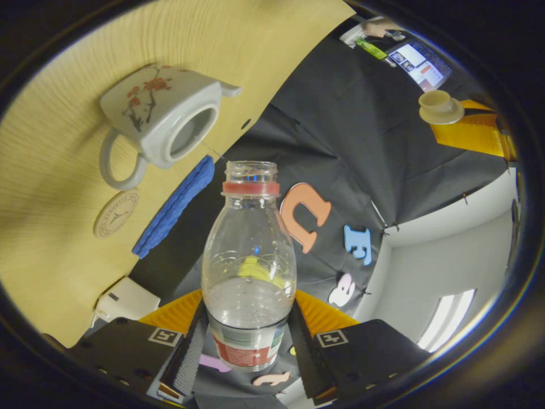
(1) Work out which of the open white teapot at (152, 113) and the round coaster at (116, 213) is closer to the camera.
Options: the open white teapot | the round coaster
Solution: the open white teapot
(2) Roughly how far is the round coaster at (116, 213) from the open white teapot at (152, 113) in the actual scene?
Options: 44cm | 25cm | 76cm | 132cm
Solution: 25cm
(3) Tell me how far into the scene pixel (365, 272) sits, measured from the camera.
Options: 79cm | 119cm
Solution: 119cm
